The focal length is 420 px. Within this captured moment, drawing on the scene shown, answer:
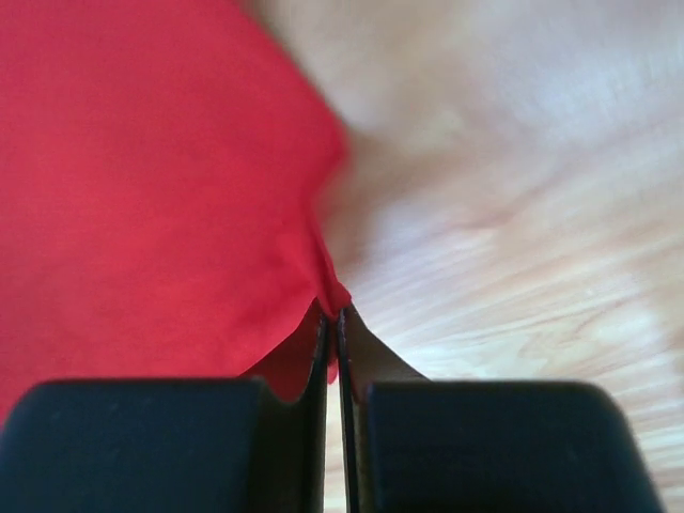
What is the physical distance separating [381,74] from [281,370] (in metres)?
0.117

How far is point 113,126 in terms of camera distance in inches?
7.11

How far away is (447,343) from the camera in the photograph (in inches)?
8.19

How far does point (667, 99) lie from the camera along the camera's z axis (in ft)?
0.453

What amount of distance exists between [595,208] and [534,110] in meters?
0.047

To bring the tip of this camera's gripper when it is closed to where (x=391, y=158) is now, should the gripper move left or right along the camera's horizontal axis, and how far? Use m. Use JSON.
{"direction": "right", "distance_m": 0.023}

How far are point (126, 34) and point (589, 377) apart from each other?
25.5 cm

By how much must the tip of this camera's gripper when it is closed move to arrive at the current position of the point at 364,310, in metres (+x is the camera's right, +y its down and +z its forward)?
(0.015, 0.008, 0.059)

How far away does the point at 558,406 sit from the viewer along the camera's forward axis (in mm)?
33

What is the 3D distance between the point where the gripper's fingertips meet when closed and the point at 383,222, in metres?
0.053

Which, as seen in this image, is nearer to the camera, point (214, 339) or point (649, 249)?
point (649, 249)

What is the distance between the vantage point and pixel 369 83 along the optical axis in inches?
6.16

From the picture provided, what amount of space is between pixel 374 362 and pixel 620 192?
0.128 meters

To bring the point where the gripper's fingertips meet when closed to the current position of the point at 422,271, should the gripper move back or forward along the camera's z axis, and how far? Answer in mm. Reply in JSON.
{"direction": "forward", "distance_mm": 42}

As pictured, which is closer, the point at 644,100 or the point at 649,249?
the point at 644,100

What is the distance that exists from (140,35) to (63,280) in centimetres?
14.7

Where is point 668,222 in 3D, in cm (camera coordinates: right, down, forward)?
(12.7, -1.2, 15.7)

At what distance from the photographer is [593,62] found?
0.451ft

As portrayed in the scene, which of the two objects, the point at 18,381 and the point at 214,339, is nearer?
the point at 214,339

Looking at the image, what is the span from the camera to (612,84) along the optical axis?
0.457 feet

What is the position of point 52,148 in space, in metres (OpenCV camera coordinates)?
(-0.133, -0.050, 0.191)

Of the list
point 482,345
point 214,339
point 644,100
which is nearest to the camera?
point 644,100

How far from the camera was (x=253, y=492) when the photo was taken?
3.4cm

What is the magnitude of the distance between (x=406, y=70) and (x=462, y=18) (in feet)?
0.080

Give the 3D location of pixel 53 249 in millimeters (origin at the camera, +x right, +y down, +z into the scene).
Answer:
(-154, -3, 223)

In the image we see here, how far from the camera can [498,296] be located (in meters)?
0.188

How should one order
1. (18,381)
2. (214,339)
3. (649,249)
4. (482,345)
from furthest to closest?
(18,381)
(214,339)
(482,345)
(649,249)
